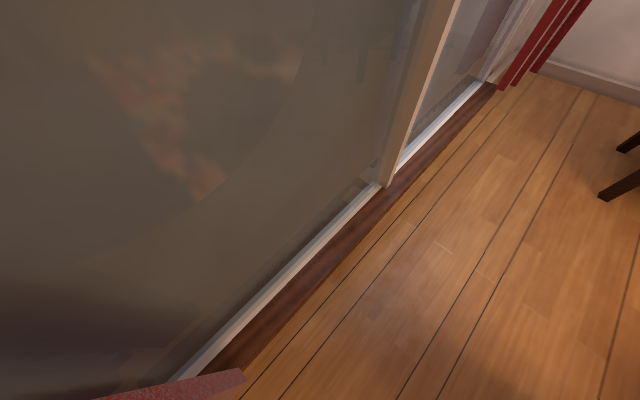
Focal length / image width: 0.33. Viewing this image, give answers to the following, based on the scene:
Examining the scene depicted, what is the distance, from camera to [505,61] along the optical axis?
233.6cm

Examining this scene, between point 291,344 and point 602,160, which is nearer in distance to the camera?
point 291,344

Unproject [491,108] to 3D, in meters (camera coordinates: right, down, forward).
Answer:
(1.577, -0.841, 2.136)

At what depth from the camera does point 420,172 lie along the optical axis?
1.19m

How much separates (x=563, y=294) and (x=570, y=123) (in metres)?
1.61

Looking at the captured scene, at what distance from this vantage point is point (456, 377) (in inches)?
43.15

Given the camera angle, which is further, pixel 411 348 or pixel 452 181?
pixel 452 181

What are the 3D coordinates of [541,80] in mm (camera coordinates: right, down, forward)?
(2240, -1208, 2349)

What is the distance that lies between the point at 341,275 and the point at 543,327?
1.06 m

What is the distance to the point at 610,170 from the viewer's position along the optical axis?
1721mm

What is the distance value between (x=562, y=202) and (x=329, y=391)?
1.90m

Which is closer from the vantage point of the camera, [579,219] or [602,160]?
[579,219]

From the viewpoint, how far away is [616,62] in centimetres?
206.7

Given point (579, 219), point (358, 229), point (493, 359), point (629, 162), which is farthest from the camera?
point (629, 162)

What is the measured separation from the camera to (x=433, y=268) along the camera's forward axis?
1.37 meters

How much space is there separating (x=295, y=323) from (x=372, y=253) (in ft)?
1.94

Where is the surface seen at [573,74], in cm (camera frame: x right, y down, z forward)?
(244.3, -121.0, 223.9)

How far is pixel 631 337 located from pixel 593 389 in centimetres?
37.2

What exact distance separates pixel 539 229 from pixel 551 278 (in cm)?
31.7

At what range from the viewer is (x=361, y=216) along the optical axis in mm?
1062

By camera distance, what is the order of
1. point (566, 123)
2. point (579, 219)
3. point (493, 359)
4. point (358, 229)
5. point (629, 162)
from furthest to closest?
1. point (566, 123)
2. point (629, 162)
3. point (579, 219)
4. point (493, 359)
5. point (358, 229)

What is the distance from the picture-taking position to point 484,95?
1517 mm

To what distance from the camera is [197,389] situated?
1.513 ft
